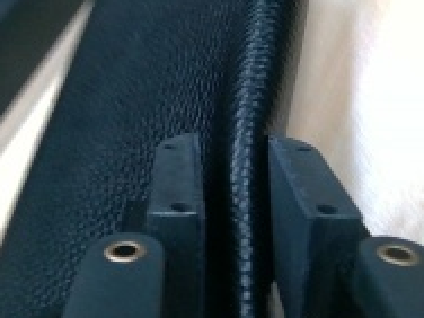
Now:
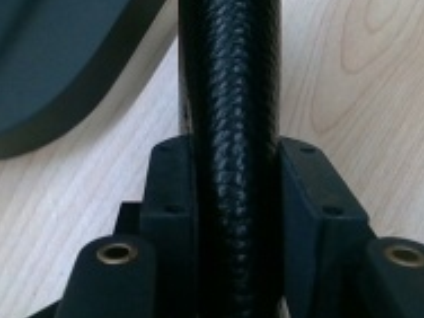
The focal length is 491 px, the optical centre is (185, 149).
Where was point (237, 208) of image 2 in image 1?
moved
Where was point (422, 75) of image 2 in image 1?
hidden
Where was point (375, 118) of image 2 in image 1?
hidden
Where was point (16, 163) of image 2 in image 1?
out of view
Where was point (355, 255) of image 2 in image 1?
on the gripper
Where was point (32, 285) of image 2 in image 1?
out of view
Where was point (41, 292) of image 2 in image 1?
out of view
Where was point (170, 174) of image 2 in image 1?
on the gripper
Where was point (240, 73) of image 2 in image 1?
moved
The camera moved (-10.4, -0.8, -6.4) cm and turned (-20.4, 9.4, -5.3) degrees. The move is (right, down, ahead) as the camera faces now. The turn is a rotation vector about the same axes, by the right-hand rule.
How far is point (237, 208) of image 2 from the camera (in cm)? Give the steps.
Same point in image 1: it moved, so can't triangulate
Estimated depth: about 9.1 cm
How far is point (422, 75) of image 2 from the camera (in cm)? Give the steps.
Same point in image 1: hidden, so can't triangulate
Estimated depth: about 20.4 cm
